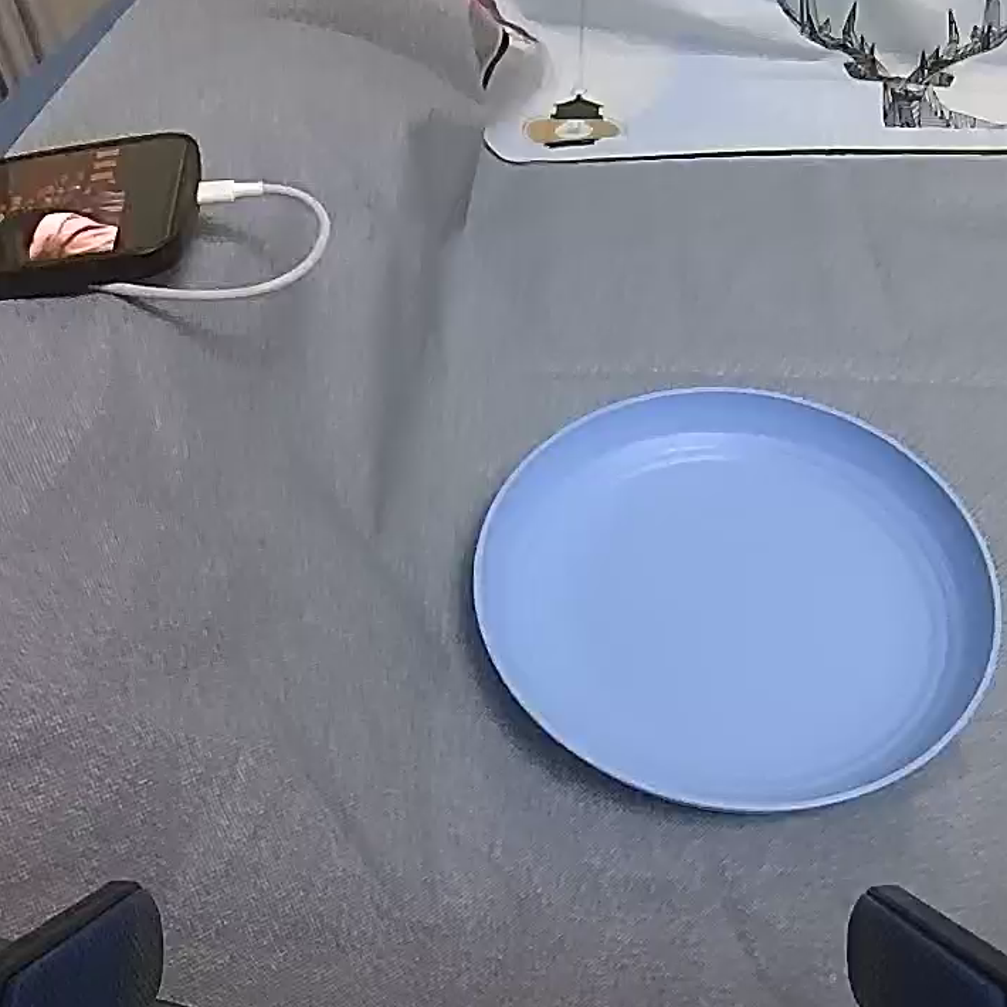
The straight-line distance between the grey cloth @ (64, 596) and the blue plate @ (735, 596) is 25.0 cm.
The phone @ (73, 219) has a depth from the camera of 31.3 cm.
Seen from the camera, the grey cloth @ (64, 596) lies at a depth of 26.8 cm.
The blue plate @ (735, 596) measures 20.1 cm across.
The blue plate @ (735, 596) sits 40.6 cm from the camera.
